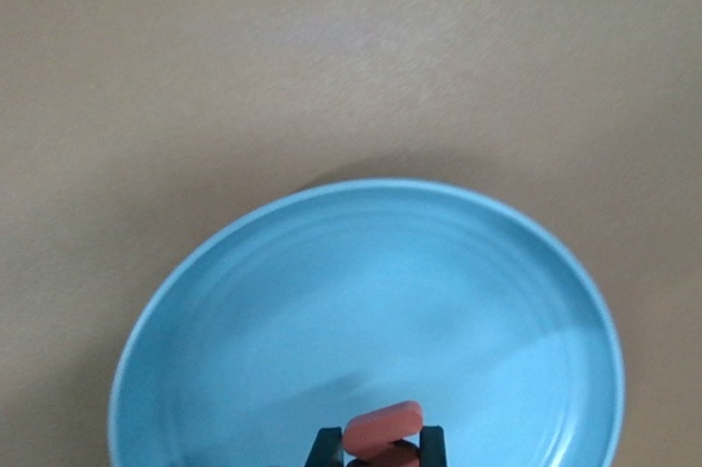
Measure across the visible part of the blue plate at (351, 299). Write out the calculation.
Actual size ≈ 18.1 cm
Opposite edges: (124, 354), (617, 340)
Size in the image = √((617 − 124)² + (354 − 340)²) = 493 px
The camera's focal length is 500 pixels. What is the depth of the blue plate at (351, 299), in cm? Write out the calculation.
Distance from the camera = focal length × actual size / size in the image = 500 × 18.1 / 493 = 18.4 cm
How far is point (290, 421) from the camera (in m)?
0.208
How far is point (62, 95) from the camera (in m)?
0.169
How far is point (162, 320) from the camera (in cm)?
17.4
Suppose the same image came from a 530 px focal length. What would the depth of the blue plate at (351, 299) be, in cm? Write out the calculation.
Distance from the camera = focal length × actual size / size in the image = 530 × 18.1 / 493 = 19.5 cm
